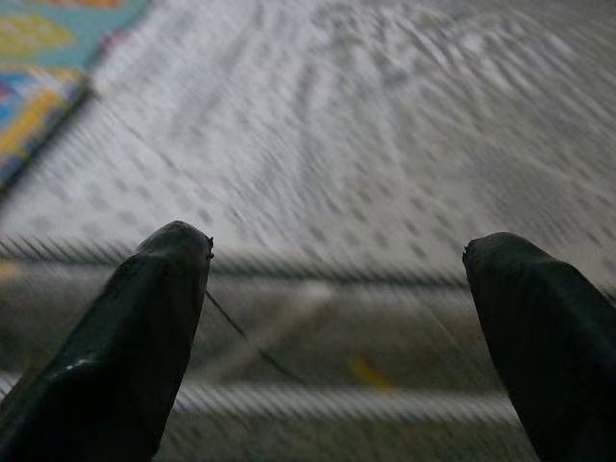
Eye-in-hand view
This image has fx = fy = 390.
proximity winner pixel (x=297, y=111) vs pixel (x=80, y=317): pixel (x=80, y=317)
spatial distance pixel (x=341, y=146) to pixel (x=275, y=396): 17.0 cm
pixel (x=236, y=280) depth: 19.3 cm
